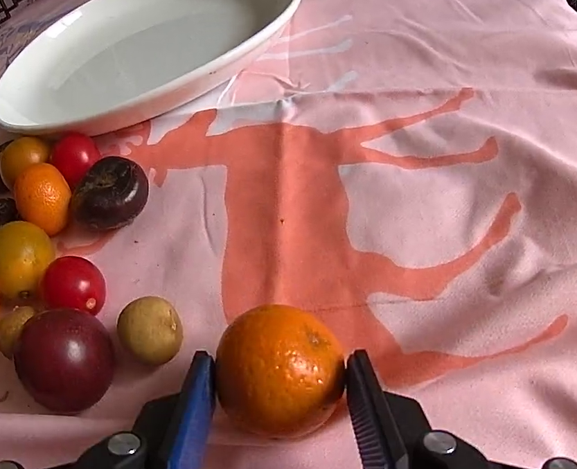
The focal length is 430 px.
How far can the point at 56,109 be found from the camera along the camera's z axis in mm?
275

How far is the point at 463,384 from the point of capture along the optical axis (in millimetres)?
125

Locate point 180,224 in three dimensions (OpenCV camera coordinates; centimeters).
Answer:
(-5.0, -0.5, 19.3)

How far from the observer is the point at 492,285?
14.6 centimetres

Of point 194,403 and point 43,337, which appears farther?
point 43,337

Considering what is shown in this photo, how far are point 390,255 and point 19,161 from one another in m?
0.209

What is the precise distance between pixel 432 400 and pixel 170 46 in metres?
0.300

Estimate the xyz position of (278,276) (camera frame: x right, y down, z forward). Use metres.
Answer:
(-0.004, 0.017, 0.167)

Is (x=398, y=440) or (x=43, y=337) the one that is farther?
(x=43, y=337)

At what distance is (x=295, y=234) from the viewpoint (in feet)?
0.582

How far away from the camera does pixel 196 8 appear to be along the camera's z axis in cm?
33.8

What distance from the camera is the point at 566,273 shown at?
5.11 inches

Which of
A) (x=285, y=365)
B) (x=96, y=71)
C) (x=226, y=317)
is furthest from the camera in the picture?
(x=96, y=71)

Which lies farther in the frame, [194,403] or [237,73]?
[237,73]

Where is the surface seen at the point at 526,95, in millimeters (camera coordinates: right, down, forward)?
(134, -79, 204)

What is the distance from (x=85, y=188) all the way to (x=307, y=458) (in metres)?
0.158

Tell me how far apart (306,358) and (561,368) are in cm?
9.0

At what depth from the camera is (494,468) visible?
0.069 meters

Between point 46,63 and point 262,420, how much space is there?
1.191 feet

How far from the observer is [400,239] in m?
0.166

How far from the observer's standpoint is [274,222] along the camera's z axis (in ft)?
0.603

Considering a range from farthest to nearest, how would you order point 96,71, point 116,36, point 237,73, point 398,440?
point 116,36, point 96,71, point 237,73, point 398,440

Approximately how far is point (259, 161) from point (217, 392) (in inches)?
4.90
